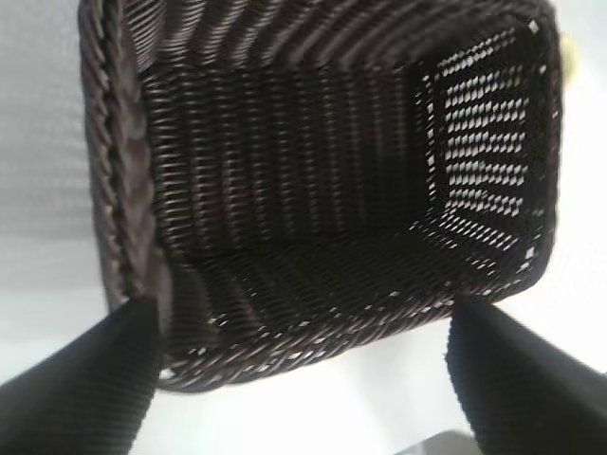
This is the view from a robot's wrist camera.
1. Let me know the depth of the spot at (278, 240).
Approx. 0.332 metres
